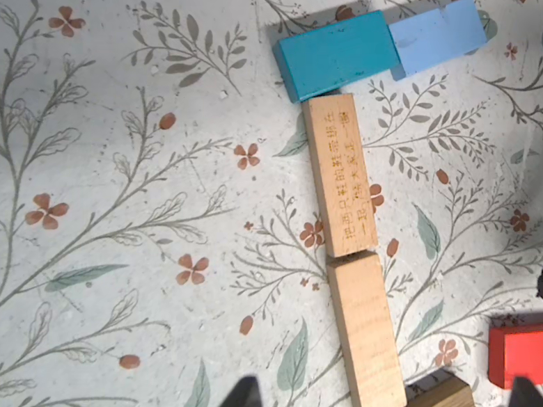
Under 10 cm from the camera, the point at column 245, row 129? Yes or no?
No

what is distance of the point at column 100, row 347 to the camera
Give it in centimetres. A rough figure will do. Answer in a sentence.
The distance between the lens and the point at column 100, row 347 is 23 cm.

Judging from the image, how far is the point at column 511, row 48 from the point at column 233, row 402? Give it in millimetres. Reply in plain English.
Straight-line distance, the point at column 511, row 48 to the point at column 233, row 402: 261 mm.

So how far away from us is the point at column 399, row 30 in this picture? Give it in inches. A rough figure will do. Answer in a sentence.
In this image, the depth of the point at column 399, row 30 is roughly 9 in.

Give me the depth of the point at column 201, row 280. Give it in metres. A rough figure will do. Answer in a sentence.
The z-distance from the camera to the point at column 201, row 280 is 0.23 m.

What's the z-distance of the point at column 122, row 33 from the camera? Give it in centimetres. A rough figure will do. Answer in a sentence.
Looking through the camera, the point at column 122, row 33 is about 22 cm away.

